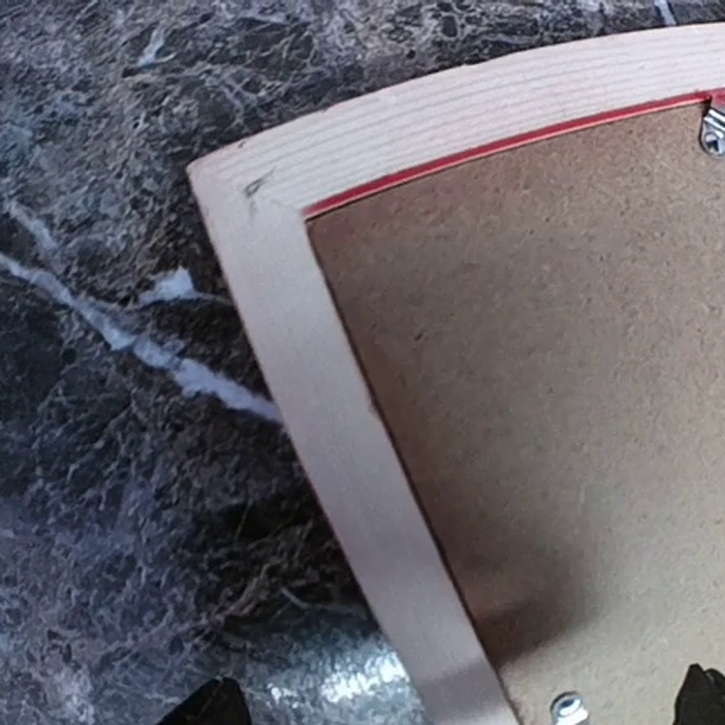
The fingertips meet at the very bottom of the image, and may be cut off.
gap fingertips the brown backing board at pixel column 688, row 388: 0.080 m
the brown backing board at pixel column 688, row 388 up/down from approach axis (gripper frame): up: 0.042 m
